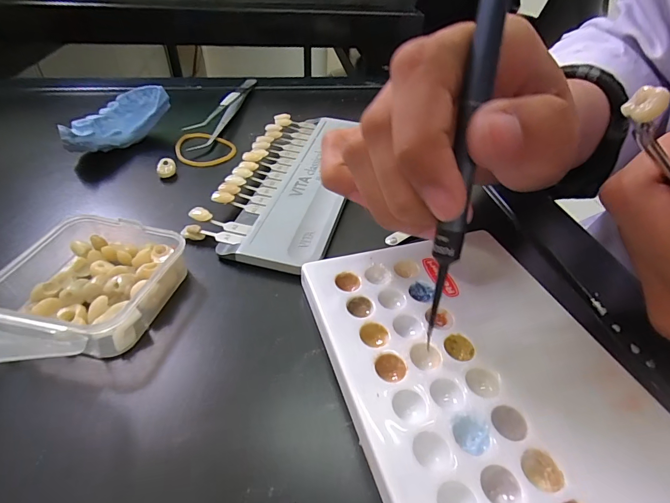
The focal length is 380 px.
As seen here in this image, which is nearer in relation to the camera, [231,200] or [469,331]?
[469,331]

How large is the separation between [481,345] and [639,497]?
0.055 meters

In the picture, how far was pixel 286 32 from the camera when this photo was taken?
42.9cm

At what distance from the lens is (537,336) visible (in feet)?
0.453

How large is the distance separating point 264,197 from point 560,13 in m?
0.600

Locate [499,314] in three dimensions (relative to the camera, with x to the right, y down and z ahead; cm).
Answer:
(6.3, 2.4, 14.4)

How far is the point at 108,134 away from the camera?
9.26 inches

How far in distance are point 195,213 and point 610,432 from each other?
0.184 metres

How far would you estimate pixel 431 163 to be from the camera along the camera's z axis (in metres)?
0.102

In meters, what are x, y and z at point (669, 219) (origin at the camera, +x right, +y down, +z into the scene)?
(0.097, -0.009, 0.109)

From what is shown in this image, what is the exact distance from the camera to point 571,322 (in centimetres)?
14.3

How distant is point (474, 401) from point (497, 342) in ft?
0.087

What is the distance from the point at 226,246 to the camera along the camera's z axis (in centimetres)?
17.7

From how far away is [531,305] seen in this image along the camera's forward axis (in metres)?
0.148

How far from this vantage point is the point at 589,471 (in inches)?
4.09

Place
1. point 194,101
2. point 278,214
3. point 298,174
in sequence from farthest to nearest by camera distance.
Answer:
point 194,101 → point 298,174 → point 278,214

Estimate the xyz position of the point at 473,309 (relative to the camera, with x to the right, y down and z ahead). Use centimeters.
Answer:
(5.3, 2.2, 14.4)

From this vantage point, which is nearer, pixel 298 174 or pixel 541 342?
pixel 541 342

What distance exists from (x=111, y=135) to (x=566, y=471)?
0.912 feet

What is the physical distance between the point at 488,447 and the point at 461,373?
0.92 inches

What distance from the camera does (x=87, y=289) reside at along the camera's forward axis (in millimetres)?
146

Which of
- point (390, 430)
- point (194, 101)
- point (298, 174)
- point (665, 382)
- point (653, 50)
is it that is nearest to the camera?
point (390, 430)

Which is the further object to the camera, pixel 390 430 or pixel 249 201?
pixel 249 201
